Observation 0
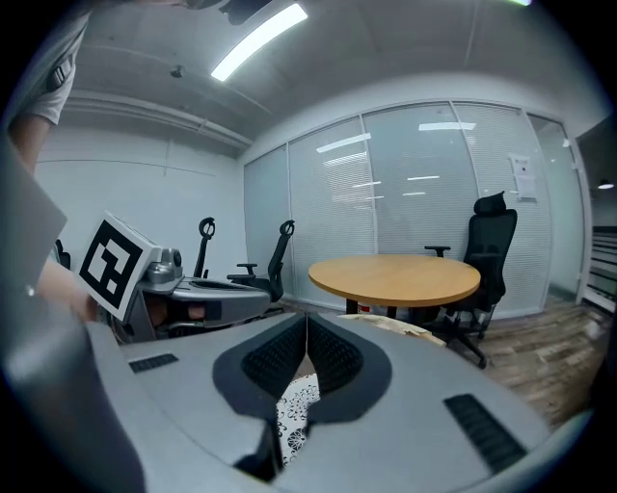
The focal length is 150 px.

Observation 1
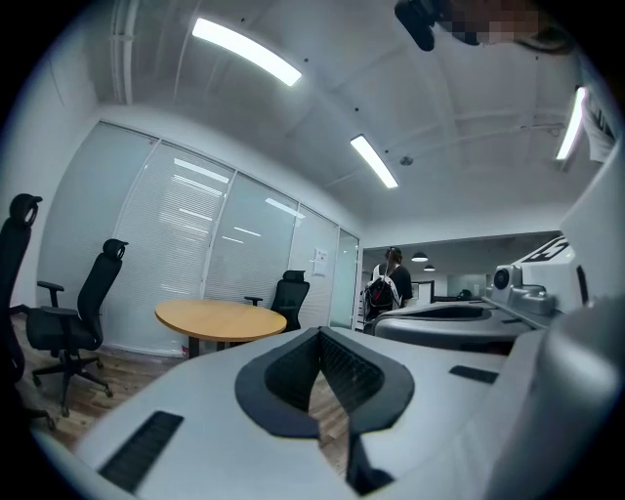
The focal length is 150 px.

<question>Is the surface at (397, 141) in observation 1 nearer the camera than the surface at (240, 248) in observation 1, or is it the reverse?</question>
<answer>surface at (240, 248) in observation 1</answer>
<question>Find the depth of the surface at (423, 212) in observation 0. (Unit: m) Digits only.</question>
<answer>1.10</answer>
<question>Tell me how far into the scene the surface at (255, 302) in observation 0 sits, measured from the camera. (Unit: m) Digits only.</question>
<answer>0.14</answer>
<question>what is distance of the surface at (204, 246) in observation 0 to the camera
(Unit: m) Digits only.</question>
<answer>0.91</answer>
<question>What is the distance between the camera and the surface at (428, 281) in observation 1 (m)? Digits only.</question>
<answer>1.53</answer>
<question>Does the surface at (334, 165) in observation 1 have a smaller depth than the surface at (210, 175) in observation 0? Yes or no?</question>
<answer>no</answer>
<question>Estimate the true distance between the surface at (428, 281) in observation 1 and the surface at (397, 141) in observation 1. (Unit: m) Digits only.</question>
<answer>2.33</answer>
